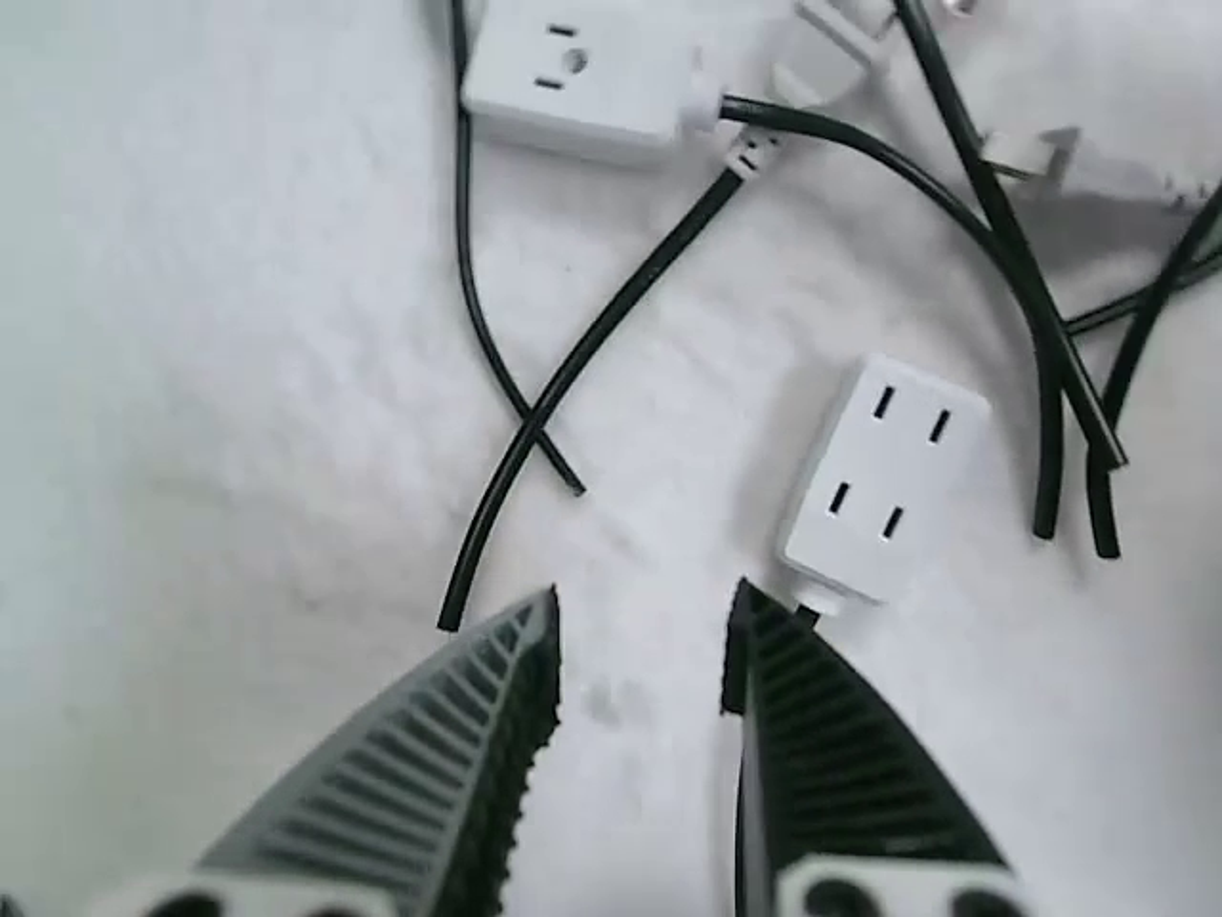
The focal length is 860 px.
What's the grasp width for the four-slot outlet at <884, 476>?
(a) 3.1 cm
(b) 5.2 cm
a
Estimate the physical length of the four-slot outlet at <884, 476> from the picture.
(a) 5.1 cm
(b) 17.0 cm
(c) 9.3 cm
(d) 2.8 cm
a
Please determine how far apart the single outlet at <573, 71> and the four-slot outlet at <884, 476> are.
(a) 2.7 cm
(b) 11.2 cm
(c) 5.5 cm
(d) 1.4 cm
b
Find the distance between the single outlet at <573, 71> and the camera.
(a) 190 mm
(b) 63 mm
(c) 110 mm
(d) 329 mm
a
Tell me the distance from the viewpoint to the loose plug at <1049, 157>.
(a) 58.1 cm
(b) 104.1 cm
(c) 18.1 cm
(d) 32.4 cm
c
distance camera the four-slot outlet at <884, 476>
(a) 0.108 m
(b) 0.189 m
b
